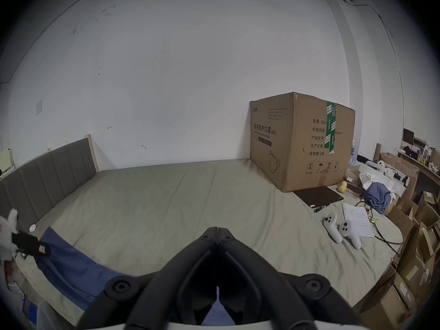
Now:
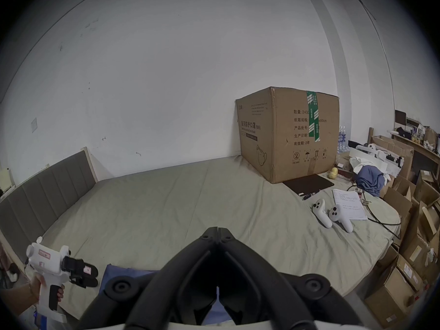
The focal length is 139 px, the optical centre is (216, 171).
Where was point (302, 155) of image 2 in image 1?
[316, 166]
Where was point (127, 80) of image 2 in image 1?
[140, 69]
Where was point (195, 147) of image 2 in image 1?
[204, 145]
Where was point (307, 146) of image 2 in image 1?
[321, 157]
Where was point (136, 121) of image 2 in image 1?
[144, 112]
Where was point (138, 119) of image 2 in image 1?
[147, 111]
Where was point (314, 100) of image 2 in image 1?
[332, 111]
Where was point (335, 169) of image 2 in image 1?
[344, 183]
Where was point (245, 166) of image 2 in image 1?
[255, 171]
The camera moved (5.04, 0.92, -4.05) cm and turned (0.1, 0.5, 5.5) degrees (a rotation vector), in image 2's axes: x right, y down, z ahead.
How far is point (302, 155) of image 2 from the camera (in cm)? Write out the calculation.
In image 1: (316, 166)
Lens distortion: too large to triangulate
Depth by eye ≈ 66.9 cm
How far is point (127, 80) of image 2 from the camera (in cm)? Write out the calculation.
In image 1: (140, 69)
Lens distortion: too large to triangulate
Depth by eye ≈ 87.1 cm
